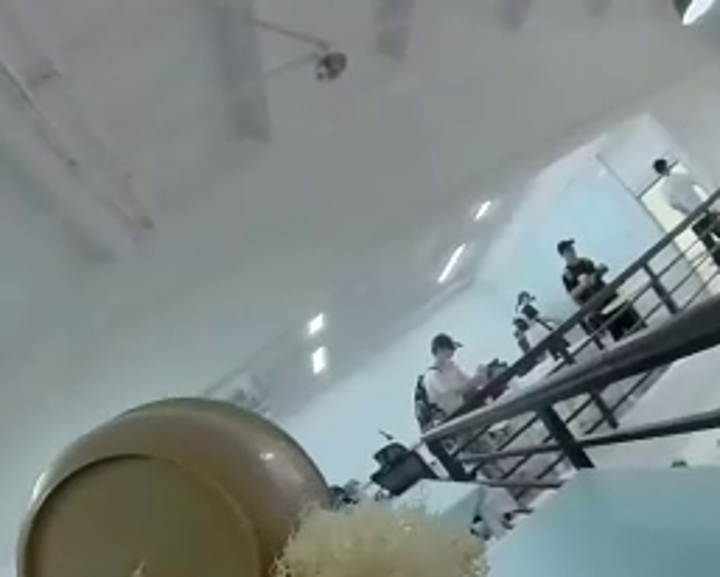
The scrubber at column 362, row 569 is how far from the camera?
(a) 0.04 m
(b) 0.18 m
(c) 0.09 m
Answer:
c
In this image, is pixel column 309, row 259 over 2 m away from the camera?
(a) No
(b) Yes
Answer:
b
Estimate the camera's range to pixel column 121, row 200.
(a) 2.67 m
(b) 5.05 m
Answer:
a
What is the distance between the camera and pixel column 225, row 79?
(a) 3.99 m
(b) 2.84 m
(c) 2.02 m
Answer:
b
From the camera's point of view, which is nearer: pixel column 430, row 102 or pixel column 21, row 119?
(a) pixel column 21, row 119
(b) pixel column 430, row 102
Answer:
a
